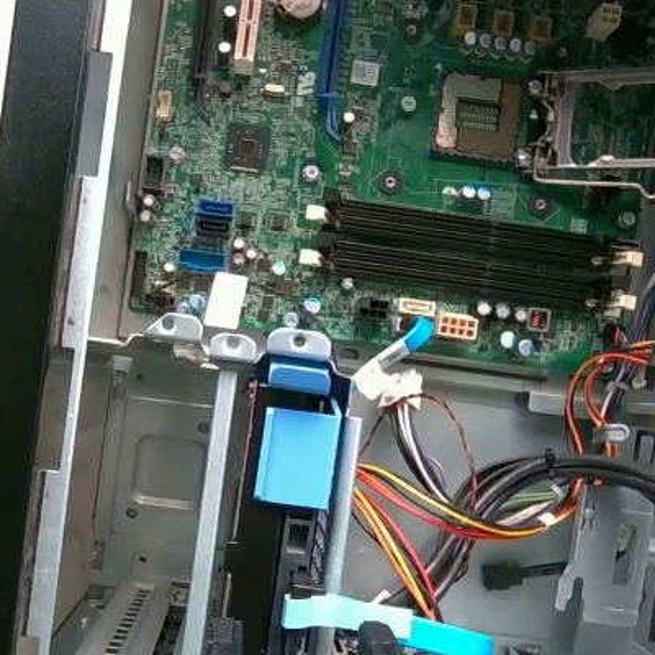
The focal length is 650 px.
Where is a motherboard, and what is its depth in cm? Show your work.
Position in the image: (341, 146)
Edges: (149, 127), (639, 191)
Apparent size = sqrt((639 - 149)^2 + (191 - 127)^2) = 494 px
Actual size: about 24.0 cm
Depth = focal length * actual size / apparent size = 650 * 24.0 / 494 = 31.6 cm
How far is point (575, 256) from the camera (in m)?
0.311
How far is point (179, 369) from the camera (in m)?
0.327
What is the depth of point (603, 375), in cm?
31.7
